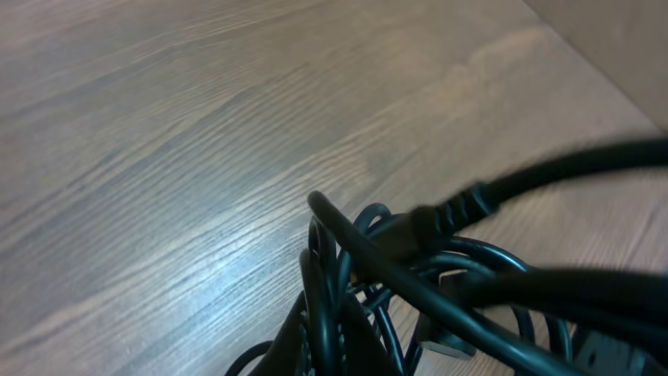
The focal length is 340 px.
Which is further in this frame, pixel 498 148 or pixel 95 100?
pixel 498 148

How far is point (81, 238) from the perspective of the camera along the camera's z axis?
0.320 metres

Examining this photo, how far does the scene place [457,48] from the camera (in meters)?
0.564

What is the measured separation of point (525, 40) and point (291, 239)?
1.888 ft

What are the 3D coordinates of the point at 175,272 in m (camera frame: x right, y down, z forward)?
(-0.155, 0.081, 0.328)

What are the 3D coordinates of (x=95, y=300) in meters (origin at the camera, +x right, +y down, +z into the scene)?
(-0.216, 0.101, 0.303)

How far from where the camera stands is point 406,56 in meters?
0.525

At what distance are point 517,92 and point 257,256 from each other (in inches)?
19.27

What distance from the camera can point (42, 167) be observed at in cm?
33.6

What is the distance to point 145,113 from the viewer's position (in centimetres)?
38.5

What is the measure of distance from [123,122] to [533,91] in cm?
61.0

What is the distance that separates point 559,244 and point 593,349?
0.131m

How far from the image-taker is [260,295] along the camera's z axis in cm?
33.9

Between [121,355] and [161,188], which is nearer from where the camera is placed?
[121,355]

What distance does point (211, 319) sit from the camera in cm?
32.0

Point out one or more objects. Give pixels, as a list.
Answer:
- cables (418, 235)

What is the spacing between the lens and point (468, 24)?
23.51 inches
